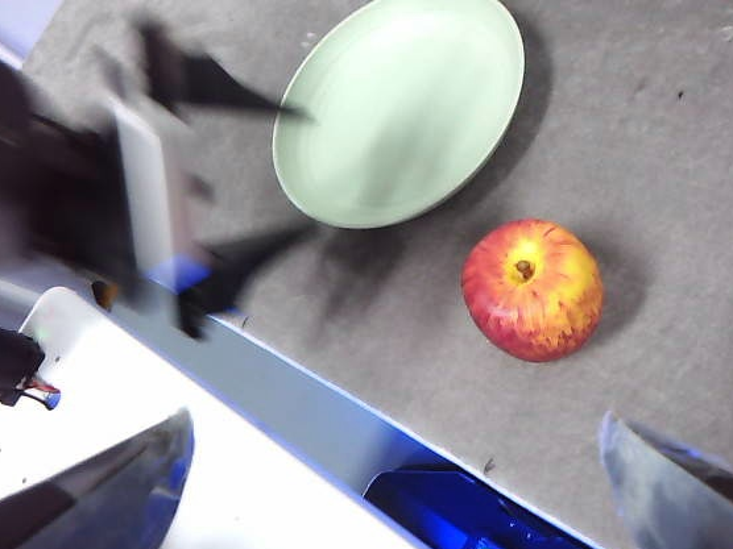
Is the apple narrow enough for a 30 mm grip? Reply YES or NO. NO
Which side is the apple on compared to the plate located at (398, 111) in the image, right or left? right
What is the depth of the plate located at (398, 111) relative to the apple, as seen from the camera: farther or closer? farther
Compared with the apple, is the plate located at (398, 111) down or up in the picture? up
